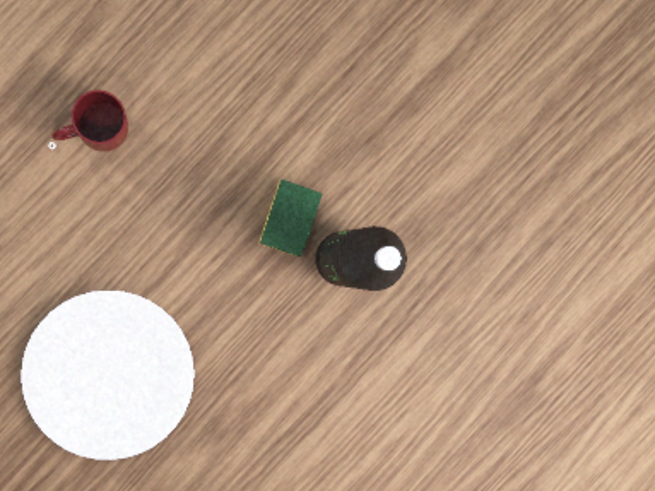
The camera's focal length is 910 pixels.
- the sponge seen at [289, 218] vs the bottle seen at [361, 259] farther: the sponge
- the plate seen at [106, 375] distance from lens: 1.40m
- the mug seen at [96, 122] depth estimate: 1.40m
